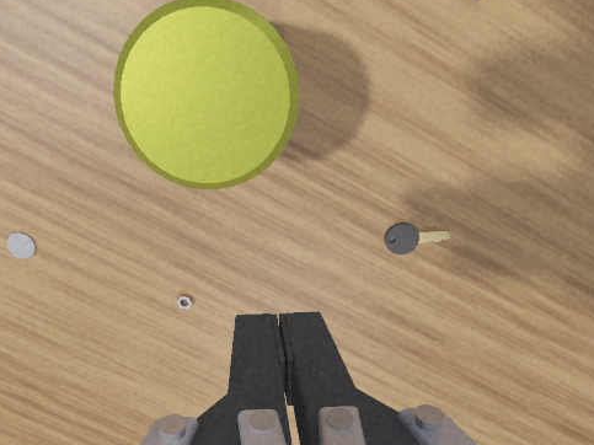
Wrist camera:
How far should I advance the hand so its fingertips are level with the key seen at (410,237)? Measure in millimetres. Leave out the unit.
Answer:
186
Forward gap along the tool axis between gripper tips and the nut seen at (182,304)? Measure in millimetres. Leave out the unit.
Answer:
196
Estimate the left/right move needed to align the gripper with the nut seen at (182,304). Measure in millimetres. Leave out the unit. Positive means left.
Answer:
+46
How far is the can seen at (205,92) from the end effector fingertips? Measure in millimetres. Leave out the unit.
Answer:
104
